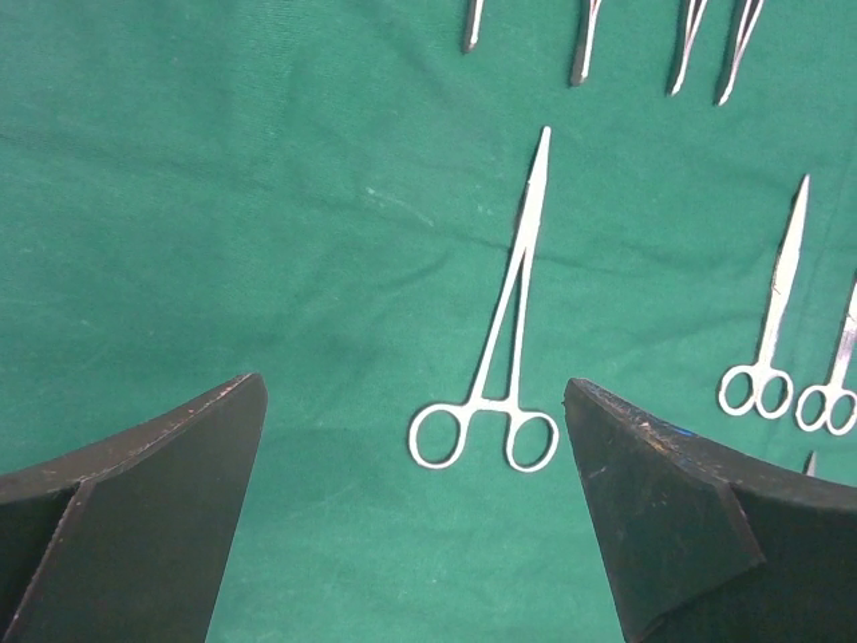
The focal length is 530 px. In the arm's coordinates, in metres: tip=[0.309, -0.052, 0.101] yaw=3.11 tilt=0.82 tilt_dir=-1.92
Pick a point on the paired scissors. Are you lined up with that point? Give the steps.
Paired scissors: pixel (477, 402)
Where the gripper would land, going straight down: (355, 348)
Error right in the picture ≈ 0.058 m
Error up in the picture ≈ -0.028 m
Picture right, in the arm's axes = (cos(yaw), sin(yaw)) = (cos(3.11), sin(3.11)) = (-1.000, 0.032)
Picture up, in the arm's axes = (-sin(yaw), cos(yaw)) = (-0.032, -1.000)
Move = error right · picture right + error up · picture up = 0.058 · (-1.000, 0.032) + (-0.028) · (-0.032, -1.000) = (-0.057, 0.030) m
Goal = tip + move = (0.309, -0.052) + (-0.057, 0.030) = (0.252, -0.022) m
Distance to move = √((-0.057)² + 0.030²) = 0.064 m
Lined up (within 0.02 m)? 0.064 ≥ 0.02, so no
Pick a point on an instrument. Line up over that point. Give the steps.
Instrument: pixel (834, 391)
Where the gripper would land, going straight down: (355, 348)
Error right in the picture ≈ 0.292 m
Error up in the picture ≈ -0.040 m
Picture right, in the arm's axes = (cos(yaw), sin(yaw)) = (cos(3.11), sin(3.11)) = (-1.000, 0.032)
Picture up, in the arm's axes = (-sin(yaw), cos(yaw)) = (-0.032, -1.000)
Move = error right · picture right + error up · picture up = 0.292 · (-1.000, 0.032) + (-0.040) · (-0.032, -1.000) = (-0.291, 0.049) m
Goal = tip + move = (0.309, -0.052) + (-0.291, 0.049) = (0.018, -0.003) m
Distance to move = √((-0.291)² + 0.049²) = 0.295 m
Lined up before moving (within 0.02 m)? 0.295 ≥ 0.02, so no
